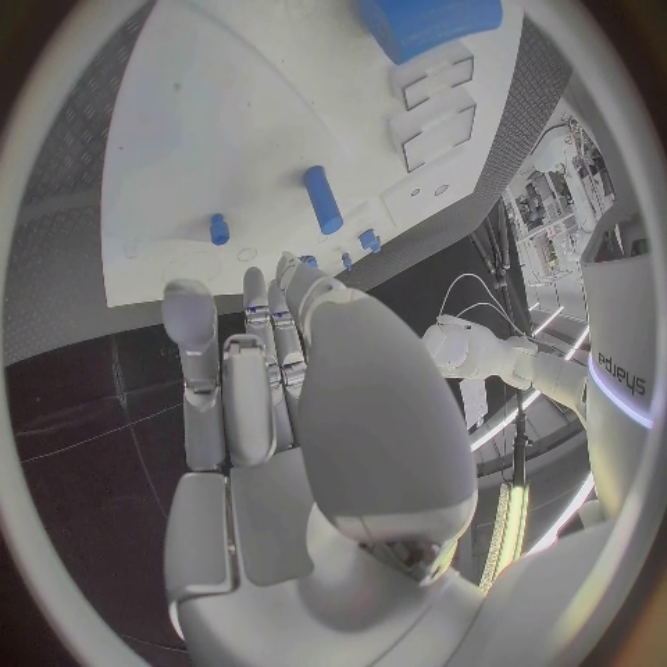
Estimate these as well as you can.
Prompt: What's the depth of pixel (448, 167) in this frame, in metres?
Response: 0.161

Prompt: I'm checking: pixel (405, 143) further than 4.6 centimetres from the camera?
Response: Yes

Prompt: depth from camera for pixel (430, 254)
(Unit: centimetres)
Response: 63.1

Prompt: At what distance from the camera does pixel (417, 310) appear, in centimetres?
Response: 74.7

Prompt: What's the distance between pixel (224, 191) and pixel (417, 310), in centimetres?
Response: 79.2

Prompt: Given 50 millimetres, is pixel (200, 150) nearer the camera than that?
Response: No

